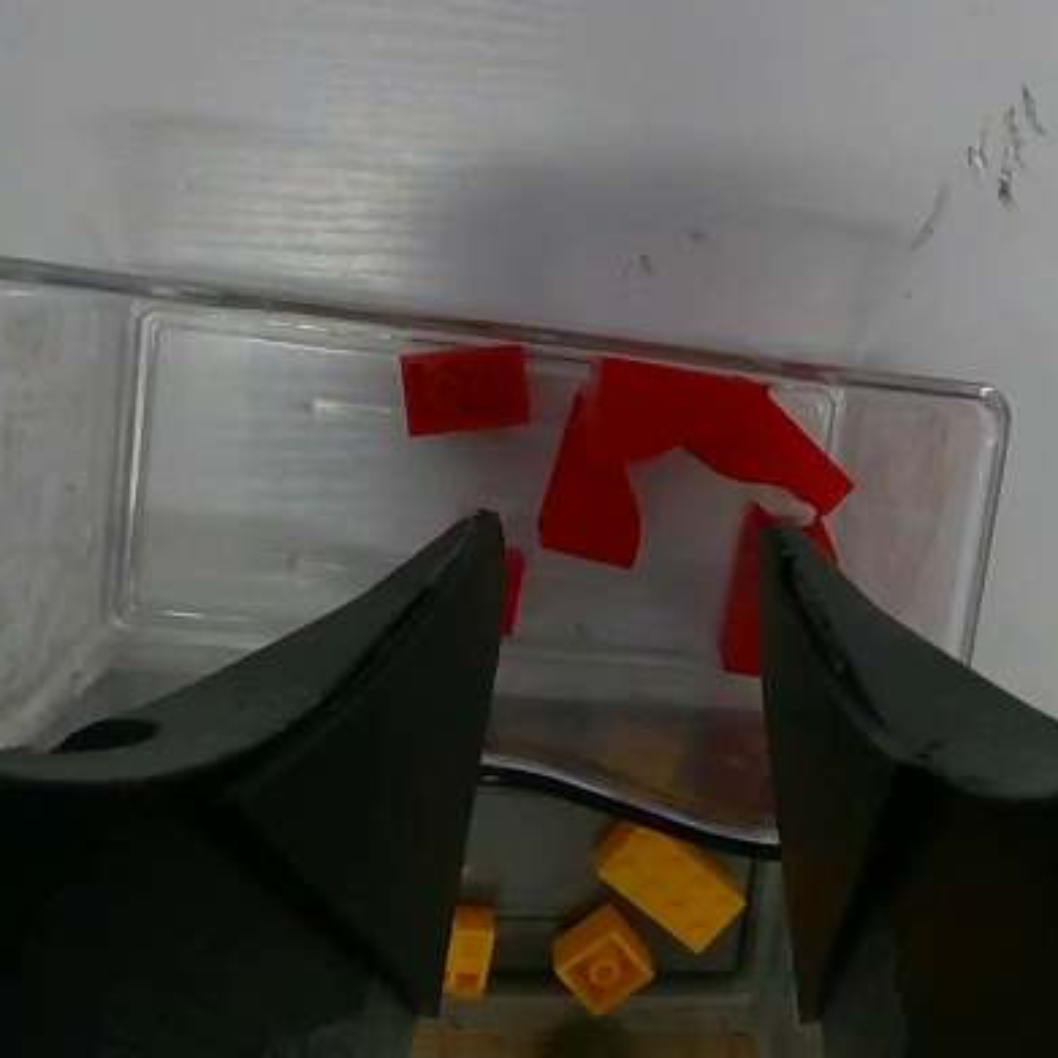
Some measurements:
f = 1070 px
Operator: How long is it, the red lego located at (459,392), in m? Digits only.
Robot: 0.024
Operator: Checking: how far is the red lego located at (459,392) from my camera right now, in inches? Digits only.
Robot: 8.2
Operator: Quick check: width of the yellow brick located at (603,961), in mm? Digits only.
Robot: 18
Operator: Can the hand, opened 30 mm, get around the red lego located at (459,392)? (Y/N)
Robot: Y
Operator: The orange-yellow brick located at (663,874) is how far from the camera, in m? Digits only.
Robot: 0.234
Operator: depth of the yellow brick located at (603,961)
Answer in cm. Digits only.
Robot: 23.2
